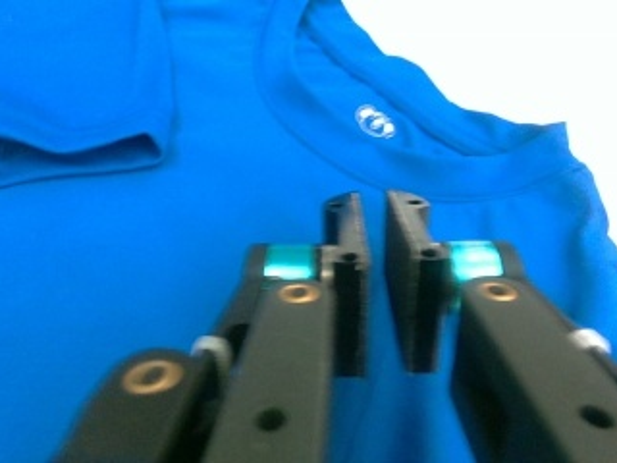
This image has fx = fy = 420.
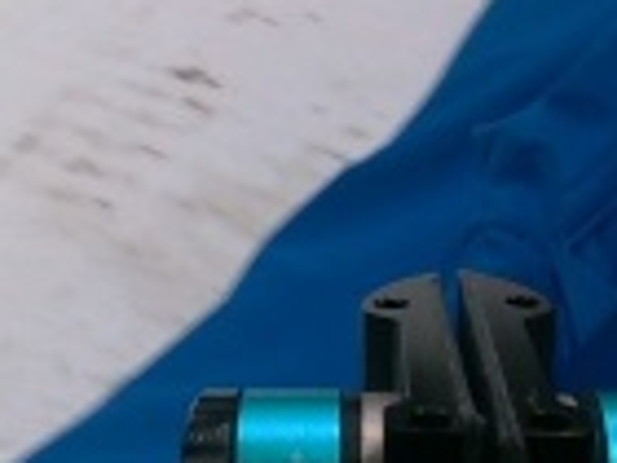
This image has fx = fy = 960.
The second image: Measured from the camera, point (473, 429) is 8 cm away.
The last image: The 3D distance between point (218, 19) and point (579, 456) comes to 25 cm.
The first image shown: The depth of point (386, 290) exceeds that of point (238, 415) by 6 cm.
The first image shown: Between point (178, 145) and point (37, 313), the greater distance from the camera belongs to point (178, 145).
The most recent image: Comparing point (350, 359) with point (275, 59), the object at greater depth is point (275, 59).
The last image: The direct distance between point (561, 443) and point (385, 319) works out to 3 cm.
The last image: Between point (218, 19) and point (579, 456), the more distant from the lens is point (218, 19).
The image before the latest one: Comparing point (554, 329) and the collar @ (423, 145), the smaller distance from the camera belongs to point (554, 329).
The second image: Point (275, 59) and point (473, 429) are 22 cm apart.
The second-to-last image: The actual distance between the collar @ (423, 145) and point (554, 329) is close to 11 cm.
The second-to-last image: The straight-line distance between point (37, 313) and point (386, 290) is 10 cm.
